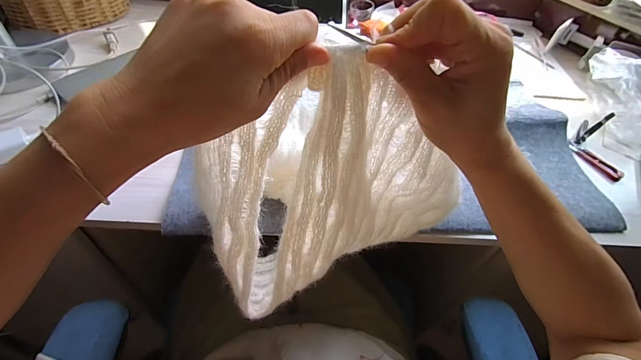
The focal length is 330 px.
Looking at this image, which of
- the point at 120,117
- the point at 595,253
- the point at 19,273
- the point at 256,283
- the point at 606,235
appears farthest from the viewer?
the point at 606,235

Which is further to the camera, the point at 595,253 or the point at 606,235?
the point at 606,235

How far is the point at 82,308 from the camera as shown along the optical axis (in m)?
0.42

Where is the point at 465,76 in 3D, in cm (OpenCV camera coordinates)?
(8.1, -5.8, 18.2)

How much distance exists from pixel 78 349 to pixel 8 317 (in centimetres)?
23.6

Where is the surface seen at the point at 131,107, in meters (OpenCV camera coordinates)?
(-0.095, -0.036, 0.163)

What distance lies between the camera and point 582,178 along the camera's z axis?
0.50 metres

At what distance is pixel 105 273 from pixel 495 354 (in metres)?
0.63

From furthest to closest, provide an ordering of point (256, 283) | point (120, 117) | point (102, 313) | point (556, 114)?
point (556, 114)
point (102, 313)
point (256, 283)
point (120, 117)

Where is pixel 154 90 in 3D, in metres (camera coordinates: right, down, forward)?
(-0.083, -0.044, 0.163)

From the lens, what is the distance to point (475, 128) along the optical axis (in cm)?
19.6

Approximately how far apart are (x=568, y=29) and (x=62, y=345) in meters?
1.11

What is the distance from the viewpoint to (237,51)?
0.524 feet

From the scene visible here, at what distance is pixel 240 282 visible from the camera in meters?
0.33

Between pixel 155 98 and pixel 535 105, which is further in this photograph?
pixel 535 105

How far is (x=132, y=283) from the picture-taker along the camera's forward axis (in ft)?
1.98

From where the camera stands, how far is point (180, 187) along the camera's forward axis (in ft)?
1.39

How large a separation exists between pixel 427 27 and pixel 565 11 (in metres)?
0.90

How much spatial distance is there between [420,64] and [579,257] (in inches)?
7.99

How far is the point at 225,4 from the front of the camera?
16.2 cm

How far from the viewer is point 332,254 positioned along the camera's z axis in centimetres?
29.8

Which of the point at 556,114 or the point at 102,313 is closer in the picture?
the point at 102,313

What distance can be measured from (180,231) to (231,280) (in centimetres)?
11.3
